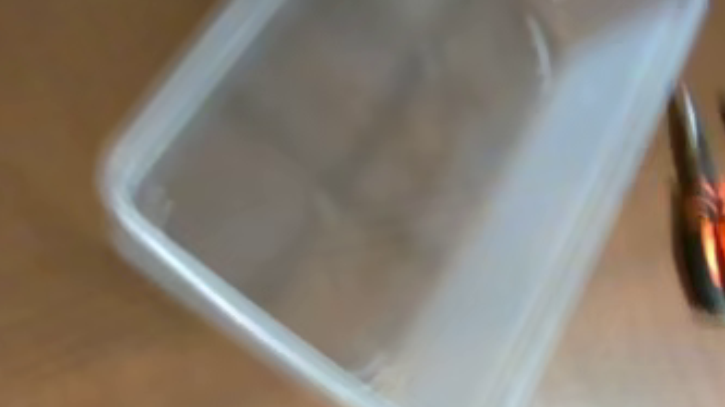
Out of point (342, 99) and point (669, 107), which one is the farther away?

Point (669, 107).

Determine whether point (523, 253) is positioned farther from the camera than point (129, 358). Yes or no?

Yes.

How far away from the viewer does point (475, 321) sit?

Roughly 375 millimetres.

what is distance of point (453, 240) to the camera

Roughly 414 millimetres.

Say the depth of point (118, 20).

Roughly 355 millimetres.

